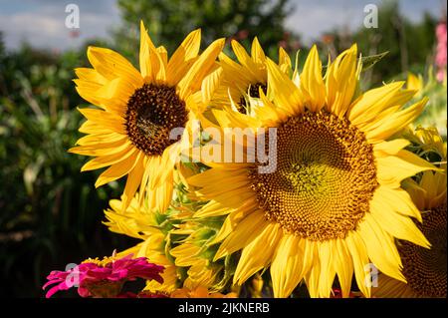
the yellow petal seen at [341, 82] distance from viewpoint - 24.8 in
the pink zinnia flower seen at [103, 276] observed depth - 23.7 in
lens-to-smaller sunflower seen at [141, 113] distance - 27.2 in
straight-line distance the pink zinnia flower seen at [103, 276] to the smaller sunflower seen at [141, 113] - 6.0 in
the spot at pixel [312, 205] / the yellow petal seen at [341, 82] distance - 4.2 in
